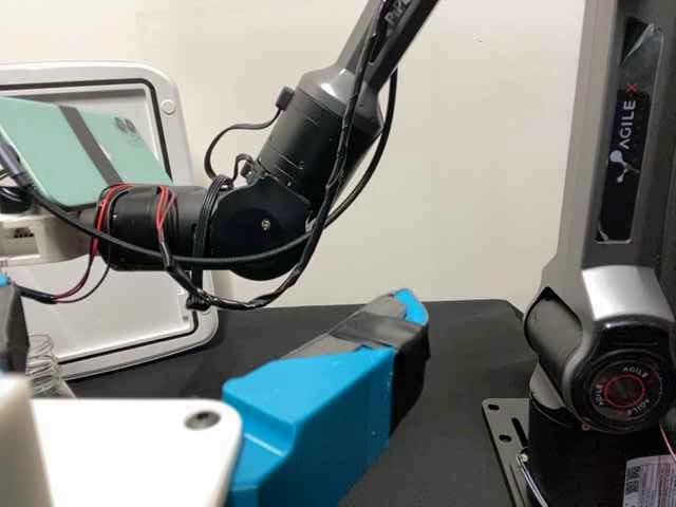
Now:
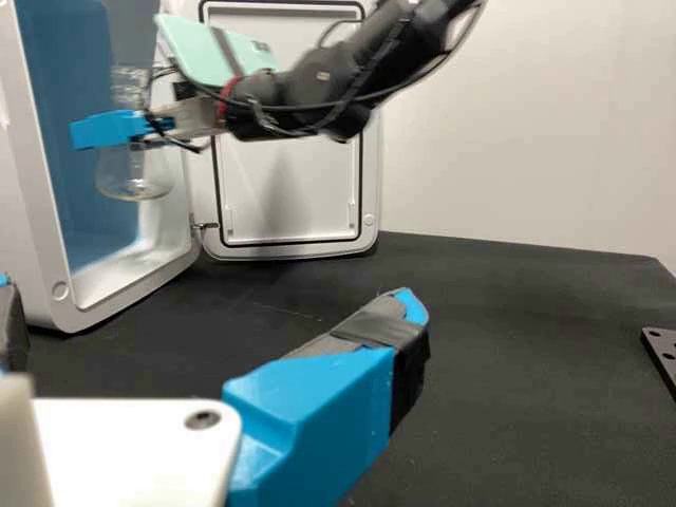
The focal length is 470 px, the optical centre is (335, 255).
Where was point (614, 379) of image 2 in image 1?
[450, 483]
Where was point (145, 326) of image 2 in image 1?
out of view
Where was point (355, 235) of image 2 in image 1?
[191, 327]
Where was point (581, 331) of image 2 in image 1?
[423, 414]
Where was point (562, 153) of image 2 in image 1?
[399, 209]
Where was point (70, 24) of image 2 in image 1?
out of view
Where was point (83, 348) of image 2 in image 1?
out of view
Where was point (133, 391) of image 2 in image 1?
out of view
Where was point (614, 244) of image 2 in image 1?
[465, 291]
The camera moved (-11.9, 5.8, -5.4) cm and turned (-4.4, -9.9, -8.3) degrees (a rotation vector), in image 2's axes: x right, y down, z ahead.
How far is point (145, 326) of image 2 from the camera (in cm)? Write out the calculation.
Same point in image 1: out of view, so can't triangulate
Estimated depth ≈ 51.7 cm
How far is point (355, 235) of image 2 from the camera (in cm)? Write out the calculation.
Same point in image 1: (191, 327)
Lens distortion: small
Without the rotation = (191, 327) rotated by (4.4, 9.9, 8.3) degrees = (271, 274)
Disparity in x = 271 − 355 = -84 px
Pixels from centre = 271 − 335 = -64 px
Depth = (focal length × move right − pixels from centre × move ahead) / disparity = (470 × (-11.9) − (-64) × (-5.4)) / (-84) = (-5593 − 345.6) / (-84) = -5938.6 / (-84) = 70.7 cm
